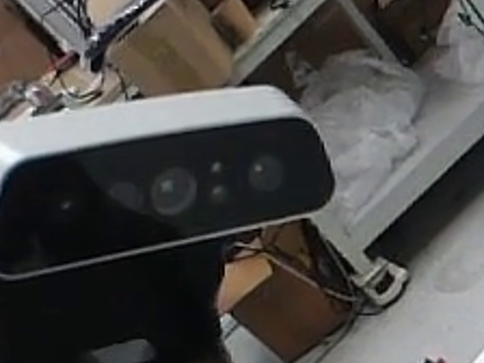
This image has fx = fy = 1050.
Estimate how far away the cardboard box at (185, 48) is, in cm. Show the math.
Physical span ≈ 22.1 cm
Opposite edges: (140, 88), (213, 24)
Span in pixels = √((213 − 140)² + (88 − 24)²) = 97 px
Distance from the camera = focal length × physical span / span in pixels = 1050 × 22.1 / 97 = 239.2 cm
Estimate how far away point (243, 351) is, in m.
2.904
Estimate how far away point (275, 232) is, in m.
2.614
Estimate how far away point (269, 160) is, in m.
0.182
